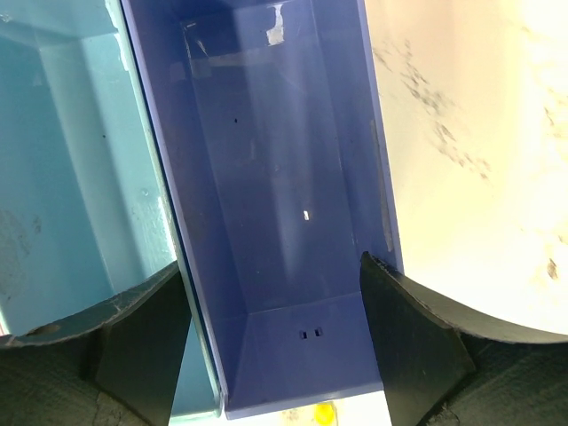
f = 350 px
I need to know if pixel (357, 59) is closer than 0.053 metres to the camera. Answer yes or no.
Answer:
No.
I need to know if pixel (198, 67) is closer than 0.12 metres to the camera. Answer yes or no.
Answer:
No.
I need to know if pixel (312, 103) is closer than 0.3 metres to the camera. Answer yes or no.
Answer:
Yes.
